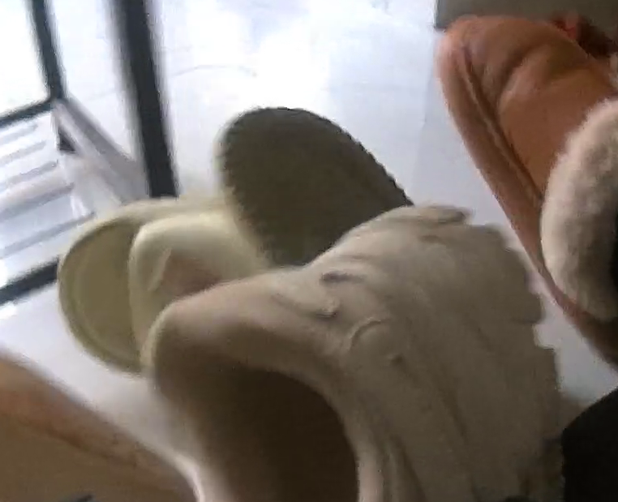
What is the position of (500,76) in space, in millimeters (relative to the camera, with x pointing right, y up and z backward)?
(115, 109, -340)

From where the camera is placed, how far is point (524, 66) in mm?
335

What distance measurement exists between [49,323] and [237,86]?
0.443 meters

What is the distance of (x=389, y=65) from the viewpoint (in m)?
0.780

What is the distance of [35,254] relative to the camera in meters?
0.455

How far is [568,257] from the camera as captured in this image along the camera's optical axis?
298 mm

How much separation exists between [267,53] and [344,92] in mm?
191

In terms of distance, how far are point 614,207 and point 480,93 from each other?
11.0 centimetres

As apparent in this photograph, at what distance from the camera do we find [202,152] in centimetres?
59.4

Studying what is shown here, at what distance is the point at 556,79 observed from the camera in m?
0.324

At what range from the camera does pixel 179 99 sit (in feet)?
2.347

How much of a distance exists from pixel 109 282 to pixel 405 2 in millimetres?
836

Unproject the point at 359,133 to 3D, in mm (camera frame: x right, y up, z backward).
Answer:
(52, 122, -610)

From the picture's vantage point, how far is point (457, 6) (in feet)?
3.064

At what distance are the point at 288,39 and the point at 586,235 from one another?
0.703m

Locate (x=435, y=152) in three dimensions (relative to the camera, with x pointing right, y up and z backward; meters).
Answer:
(0.124, 0.099, -0.576)

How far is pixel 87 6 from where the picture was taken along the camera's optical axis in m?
1.285
